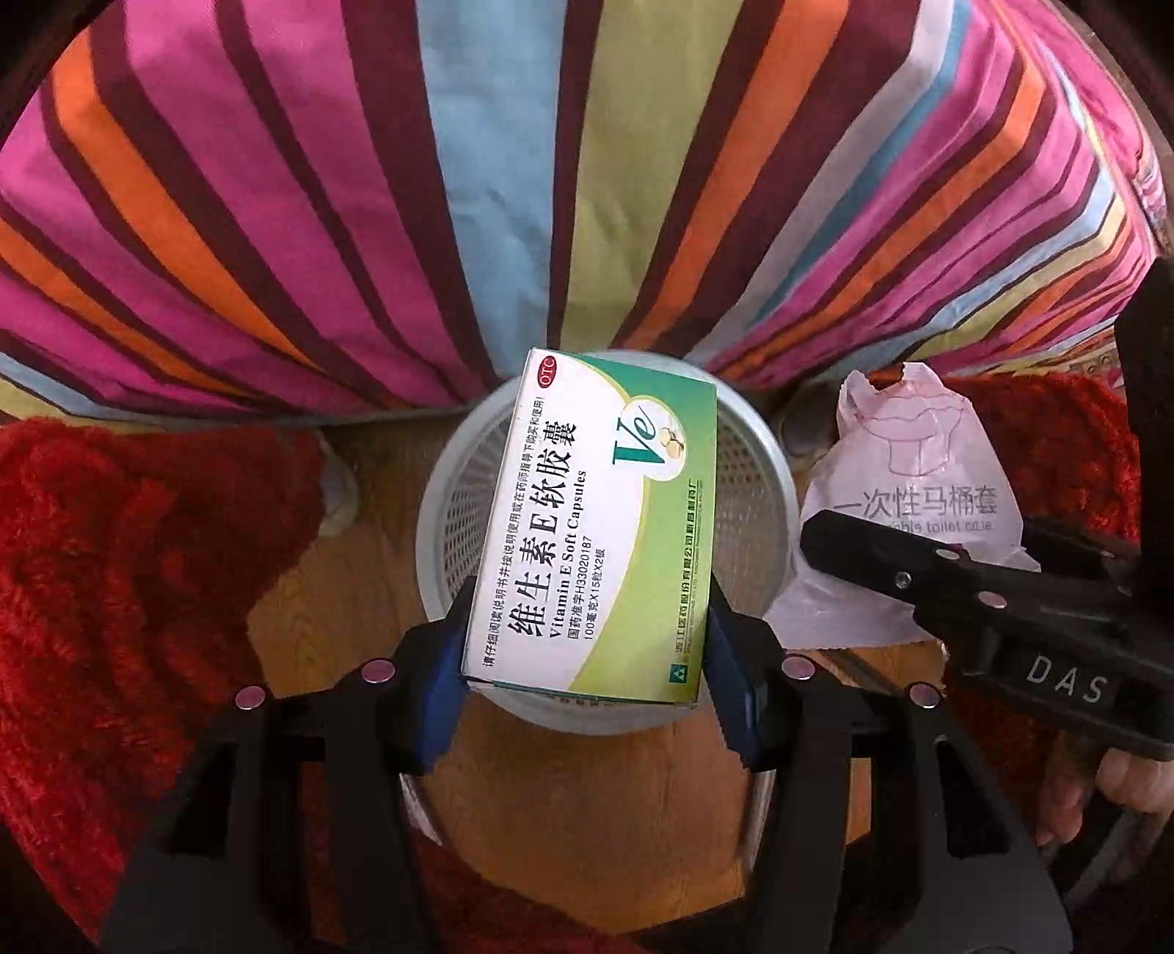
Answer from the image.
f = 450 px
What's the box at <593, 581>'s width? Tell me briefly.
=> 5.1 centimeters
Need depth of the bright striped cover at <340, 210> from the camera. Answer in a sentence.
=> It's about 9.6 centimeters away.
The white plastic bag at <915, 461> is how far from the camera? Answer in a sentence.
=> Its depth is about 10.8 centimeters.
